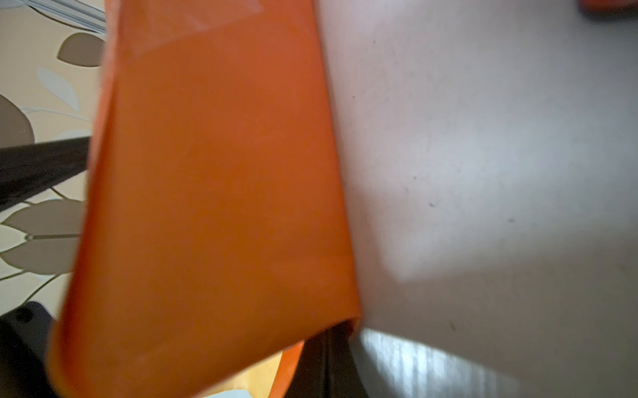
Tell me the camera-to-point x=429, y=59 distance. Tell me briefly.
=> That's 70 millimetres.
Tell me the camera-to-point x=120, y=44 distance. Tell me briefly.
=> That's 53 millimetres.
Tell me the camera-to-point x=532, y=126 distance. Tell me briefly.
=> That's 52 millimetres.
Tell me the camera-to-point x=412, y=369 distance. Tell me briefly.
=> That's 71 millimetres.
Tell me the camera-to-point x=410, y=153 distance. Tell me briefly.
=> That's 74 millimetres.
